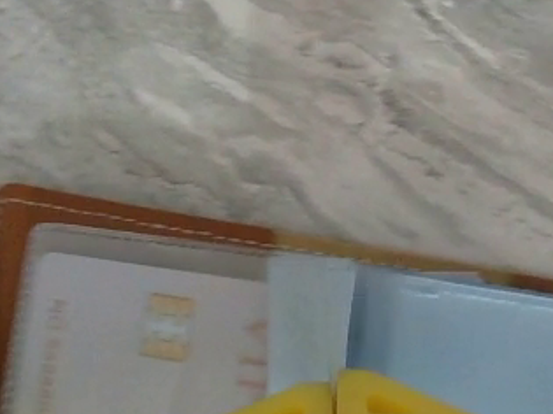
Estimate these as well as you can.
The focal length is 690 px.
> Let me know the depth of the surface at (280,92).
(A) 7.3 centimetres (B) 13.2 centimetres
(B) 13.2 centimetres
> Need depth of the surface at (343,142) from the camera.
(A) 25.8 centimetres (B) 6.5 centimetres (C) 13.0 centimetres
(C) 13.0 centimetres
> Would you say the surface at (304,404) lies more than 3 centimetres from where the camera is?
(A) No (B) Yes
(B) Yes
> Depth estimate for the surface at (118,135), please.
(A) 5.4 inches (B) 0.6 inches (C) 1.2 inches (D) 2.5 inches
(A) 5.4 inches
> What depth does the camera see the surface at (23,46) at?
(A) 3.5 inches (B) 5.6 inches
(B) 5.6 inches
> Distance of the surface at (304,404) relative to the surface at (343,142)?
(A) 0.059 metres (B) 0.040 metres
(A) 0.059 metres
